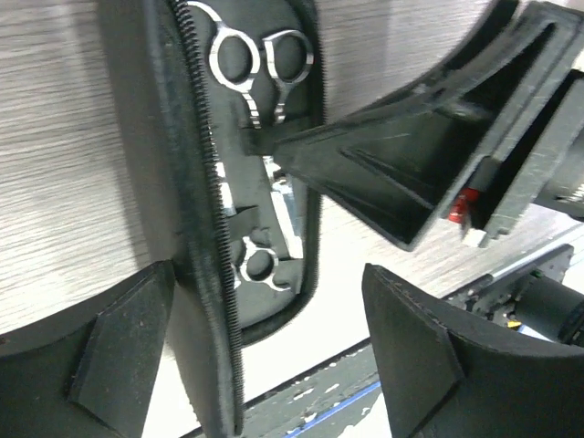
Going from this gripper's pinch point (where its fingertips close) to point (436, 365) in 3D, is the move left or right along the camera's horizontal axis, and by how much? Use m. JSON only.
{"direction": "right", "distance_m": 0.040}

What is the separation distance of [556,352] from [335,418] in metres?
0.366

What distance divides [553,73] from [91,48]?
17.3 cm

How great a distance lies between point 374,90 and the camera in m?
0.254

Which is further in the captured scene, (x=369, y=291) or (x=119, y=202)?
(x=119, y=202)

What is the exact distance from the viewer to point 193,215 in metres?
0.132

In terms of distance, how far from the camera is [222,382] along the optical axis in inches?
6.05

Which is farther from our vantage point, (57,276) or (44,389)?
(57,276)

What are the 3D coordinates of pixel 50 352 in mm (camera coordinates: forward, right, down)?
(66, -42, 23)

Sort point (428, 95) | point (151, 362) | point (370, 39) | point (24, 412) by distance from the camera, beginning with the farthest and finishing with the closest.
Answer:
1. point (370, 39)
2. point (428, 95)
3. point (151, 362)
4. point (24, 412)

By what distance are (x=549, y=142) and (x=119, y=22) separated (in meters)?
0.160

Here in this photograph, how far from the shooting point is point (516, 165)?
0.518 ft

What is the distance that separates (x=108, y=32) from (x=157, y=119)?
52 mm

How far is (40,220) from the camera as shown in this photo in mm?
176

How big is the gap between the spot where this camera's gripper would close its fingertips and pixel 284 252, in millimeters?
108

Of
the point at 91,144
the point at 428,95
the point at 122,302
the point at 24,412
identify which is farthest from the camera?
the point at 91,144

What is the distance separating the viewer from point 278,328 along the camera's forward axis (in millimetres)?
273

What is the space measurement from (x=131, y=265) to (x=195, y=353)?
7.3 cm

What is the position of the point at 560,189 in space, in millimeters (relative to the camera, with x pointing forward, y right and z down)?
(166, 110, -12)

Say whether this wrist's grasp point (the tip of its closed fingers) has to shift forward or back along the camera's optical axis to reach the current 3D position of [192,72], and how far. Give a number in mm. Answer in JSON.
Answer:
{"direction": "back", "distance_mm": 27}

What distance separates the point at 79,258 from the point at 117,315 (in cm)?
11.9

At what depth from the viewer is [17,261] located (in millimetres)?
178

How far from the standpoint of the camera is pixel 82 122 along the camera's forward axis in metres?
0.171

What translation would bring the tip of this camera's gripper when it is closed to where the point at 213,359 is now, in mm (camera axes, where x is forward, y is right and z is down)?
(1, -20, 35)

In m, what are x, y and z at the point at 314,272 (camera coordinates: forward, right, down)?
(0.274, 0.015, 0.037)

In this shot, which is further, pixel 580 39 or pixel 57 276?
pixel 57 276

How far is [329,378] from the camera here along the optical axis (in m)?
0.353
